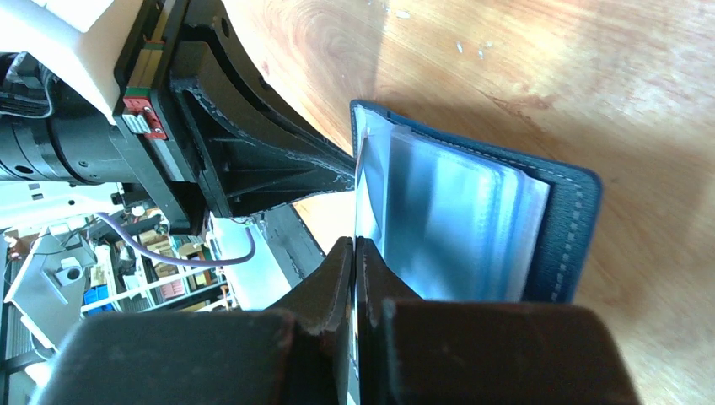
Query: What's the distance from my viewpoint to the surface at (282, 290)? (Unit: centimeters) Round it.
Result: 48 cm.
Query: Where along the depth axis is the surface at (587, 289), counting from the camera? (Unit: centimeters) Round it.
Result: 12 cm.
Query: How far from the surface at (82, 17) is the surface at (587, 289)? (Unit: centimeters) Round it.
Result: 18 cm.
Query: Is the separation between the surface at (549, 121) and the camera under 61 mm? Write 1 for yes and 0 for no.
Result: 0
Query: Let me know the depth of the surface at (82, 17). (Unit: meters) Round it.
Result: 0.10 m.
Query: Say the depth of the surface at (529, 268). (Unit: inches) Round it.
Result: 5 in.
